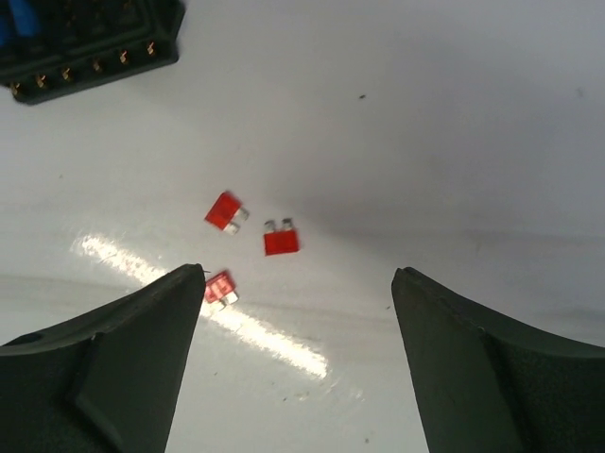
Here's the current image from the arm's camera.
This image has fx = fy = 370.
Prompt: Given point (558, 155) and point (45, 311), return the one farther from the camera.
Response: point (45, 311)

Prompt: Tell me the distance from the viewpoint to point (485, 218). Use centimeters. Round it. Leave out the unit.
Response: 20

Prompt: Can you tell how far point (110, 37) is from the camera (centimeters)? Round it. Leave out the unit.
Response: 17

Prompt: Depth reading at point (8, 234) (centimeters)? Round it. Leave out the unit.
Response: 22

Prompt: Tell me how far into the scene point (397, 172) sits, measured from the camera. Use centimeters. Round it. Leave out the unit.
Response: 20

Prompt: What's the 3D distance point (397, 172) to point (485, 218) (centimeters)? Round it. Leave out the unit.
Response: 5

